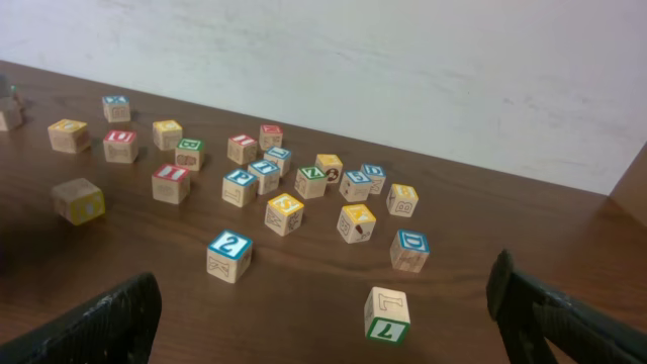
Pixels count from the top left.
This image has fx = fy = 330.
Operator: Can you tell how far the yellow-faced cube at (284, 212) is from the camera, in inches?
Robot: 13.5 in
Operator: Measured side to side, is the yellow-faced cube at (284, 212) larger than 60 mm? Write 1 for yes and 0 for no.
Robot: 0
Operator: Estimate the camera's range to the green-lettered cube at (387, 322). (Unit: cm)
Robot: 26.0 cm
